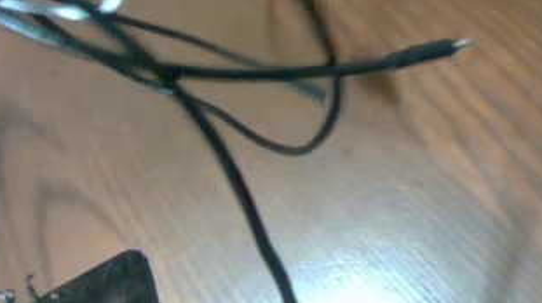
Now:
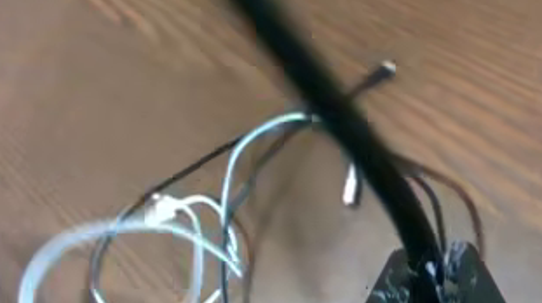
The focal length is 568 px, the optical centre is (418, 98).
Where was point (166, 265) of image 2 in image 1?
[129, 173]
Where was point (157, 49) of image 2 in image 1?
out of view
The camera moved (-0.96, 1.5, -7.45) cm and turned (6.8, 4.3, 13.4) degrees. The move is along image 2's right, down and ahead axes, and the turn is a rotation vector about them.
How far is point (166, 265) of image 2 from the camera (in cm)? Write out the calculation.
In image 1: (129, 173)
Lens distortion: small
Without the rotation = (129, 173) rotated by (-6.8, -4.3, -13.4) degrees = (99, 323)
Disparity in x = 99 - 166 = -67 px
Pixels from centre = 99 - 418 = -319 px
Depth = (focal length * move right - pixels from centre * move ahead) / disparity = (568 * (-0.96) - (-319) * (-7.45)) / (-67) = (-545.28 - 2376.55) / (-67) = -2921.83 / (-67) = 43.6 cm
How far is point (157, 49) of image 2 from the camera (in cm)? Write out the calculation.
In image 1: out of view, so can't triangulate
Depth by eye: about 50.6 cm
